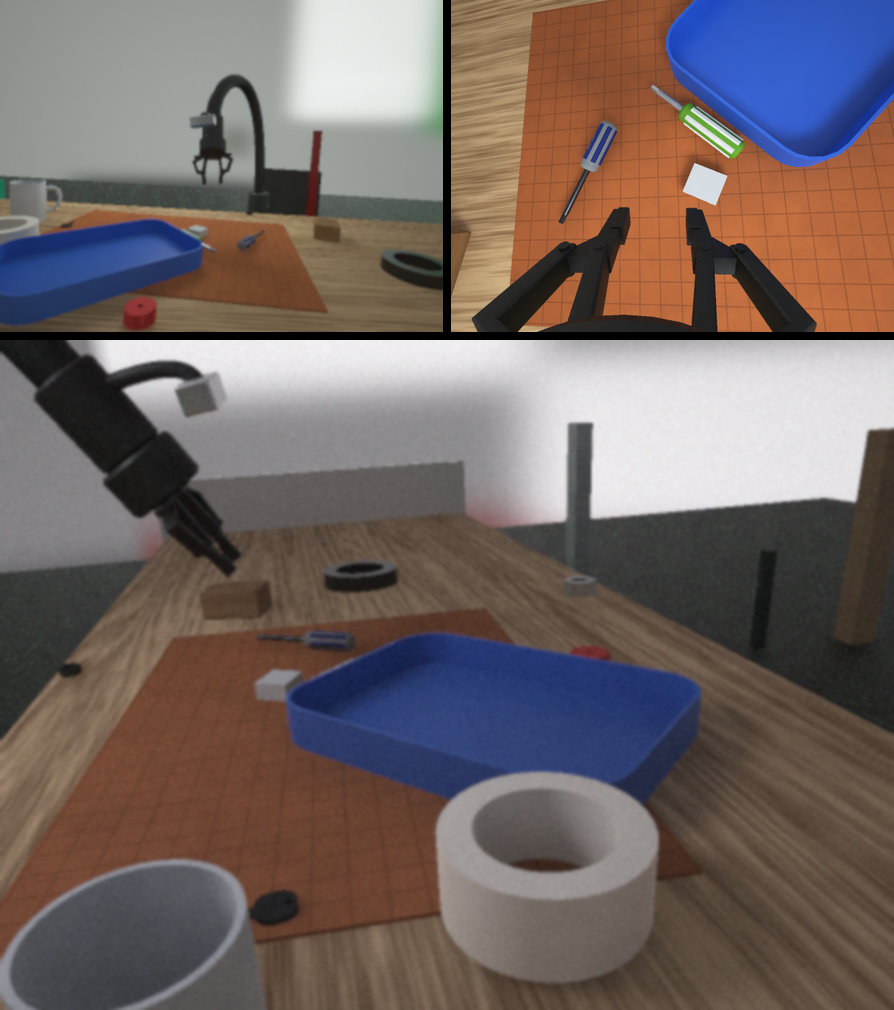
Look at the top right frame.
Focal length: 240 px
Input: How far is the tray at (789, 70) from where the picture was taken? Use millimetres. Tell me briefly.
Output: Approximately 261 millimetres.
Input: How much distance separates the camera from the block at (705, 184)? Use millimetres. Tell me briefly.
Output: Estimated at 239 millimetres.
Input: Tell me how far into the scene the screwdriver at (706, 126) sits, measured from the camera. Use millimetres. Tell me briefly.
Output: About 244 millimetres from the camera.
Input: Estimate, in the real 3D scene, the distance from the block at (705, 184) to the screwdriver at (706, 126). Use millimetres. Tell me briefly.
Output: Best guess: 59 millimetres.
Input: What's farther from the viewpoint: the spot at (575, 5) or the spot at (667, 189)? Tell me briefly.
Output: the spot at (575, 5)
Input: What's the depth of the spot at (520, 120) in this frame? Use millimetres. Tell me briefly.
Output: Around 308 millimetres.
